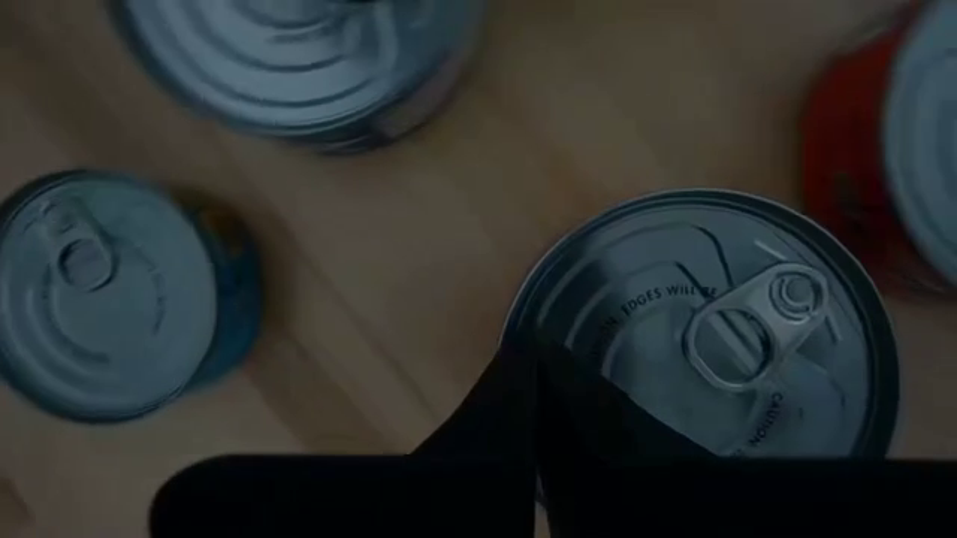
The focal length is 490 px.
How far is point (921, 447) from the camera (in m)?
0.17
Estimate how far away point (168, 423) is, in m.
0.19
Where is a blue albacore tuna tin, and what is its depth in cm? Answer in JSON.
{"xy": [130, 284], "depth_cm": 15.9}
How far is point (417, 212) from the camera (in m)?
0.18
